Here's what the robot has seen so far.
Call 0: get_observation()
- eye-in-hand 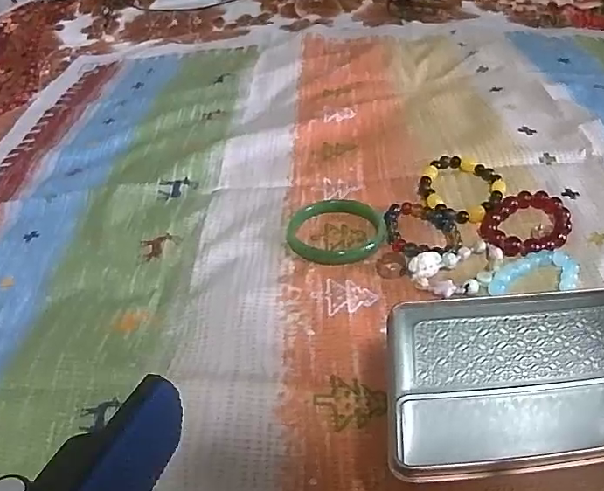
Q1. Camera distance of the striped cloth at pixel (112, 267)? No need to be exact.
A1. 40 cm.

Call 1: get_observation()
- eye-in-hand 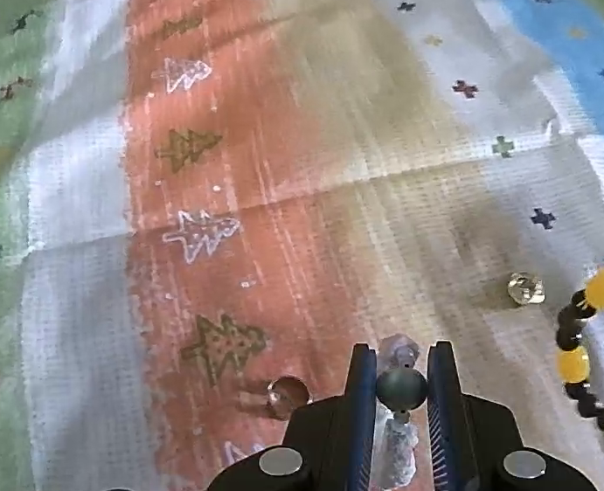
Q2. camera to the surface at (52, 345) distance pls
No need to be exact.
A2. 25 cm.

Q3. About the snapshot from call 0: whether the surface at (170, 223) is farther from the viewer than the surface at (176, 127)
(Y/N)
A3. N.

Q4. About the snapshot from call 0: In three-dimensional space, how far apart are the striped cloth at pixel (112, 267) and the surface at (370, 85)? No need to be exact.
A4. 38 cm.

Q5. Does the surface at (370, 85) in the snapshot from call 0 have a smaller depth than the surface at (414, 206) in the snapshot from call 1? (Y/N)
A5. N.

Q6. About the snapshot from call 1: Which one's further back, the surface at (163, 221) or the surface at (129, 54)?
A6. The surface at (129, 54).

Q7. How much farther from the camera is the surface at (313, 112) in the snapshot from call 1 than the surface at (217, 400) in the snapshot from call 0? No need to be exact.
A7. 6 cm.

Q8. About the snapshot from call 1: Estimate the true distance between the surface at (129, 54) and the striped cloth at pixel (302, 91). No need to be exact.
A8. 14 cm.

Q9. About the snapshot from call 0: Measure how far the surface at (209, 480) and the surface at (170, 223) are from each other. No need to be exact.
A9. 24 cm.

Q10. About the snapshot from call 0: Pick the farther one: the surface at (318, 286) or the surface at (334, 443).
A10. The surface at (318, 286).

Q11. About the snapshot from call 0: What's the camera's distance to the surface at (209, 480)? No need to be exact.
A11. 24 cm.

